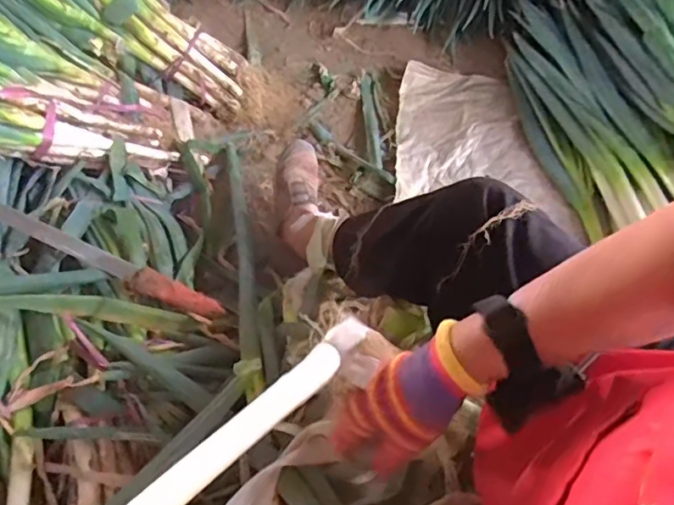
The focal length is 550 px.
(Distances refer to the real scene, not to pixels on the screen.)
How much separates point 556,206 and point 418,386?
0.73 m

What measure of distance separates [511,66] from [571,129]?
24.9cm

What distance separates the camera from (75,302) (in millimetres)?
749

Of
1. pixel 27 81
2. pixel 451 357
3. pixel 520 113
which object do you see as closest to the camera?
pixel 451 357

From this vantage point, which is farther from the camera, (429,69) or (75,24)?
(429,69)

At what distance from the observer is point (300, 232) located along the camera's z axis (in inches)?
35.36

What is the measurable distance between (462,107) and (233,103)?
0.50 metres

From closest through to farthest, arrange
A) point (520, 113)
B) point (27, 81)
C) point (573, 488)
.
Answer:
1. point (573, 488)
2. point (27, 81)
3. point (520, 113)

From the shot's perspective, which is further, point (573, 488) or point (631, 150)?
point (631, 150)

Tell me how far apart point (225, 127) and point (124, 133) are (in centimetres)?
24.4

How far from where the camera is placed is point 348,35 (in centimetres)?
138.9

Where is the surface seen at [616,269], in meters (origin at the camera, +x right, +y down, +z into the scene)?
(0.180, 0.011, 0.360)

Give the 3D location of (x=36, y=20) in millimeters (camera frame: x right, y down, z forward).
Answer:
(-586, -451, 1056)

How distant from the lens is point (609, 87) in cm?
104.2

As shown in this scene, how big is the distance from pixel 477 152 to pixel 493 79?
0.24m

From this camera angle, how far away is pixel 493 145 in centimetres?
115.1

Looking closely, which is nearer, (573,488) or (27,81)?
(573,488)

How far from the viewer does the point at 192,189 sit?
3.397 ft

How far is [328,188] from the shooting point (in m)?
1.07

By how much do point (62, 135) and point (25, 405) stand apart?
19.31 inches

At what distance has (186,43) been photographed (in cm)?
114.2

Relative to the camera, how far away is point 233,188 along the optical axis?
1038 millimetres

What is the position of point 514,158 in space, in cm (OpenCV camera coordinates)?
(35.5, -18.8, 111.8)
